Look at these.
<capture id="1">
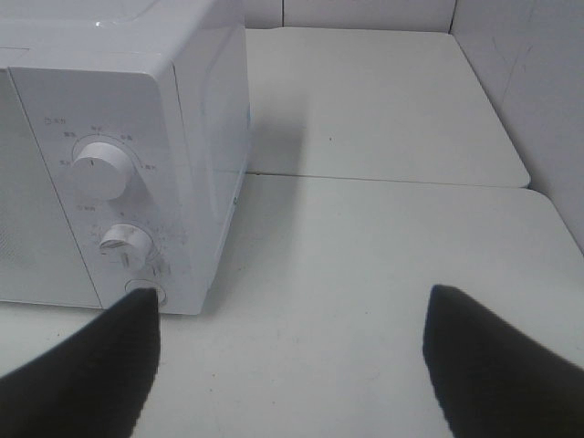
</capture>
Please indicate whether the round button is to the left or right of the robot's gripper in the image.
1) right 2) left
2

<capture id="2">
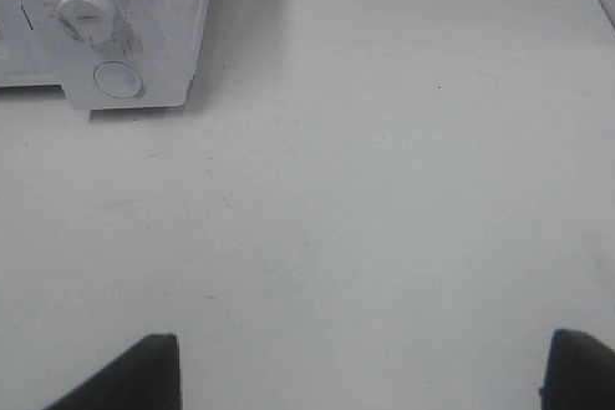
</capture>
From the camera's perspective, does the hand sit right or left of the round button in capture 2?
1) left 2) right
2

